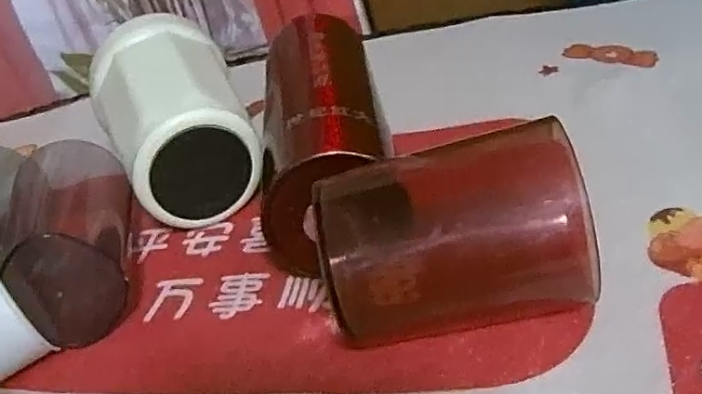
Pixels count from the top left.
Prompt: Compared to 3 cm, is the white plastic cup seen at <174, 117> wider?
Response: yep

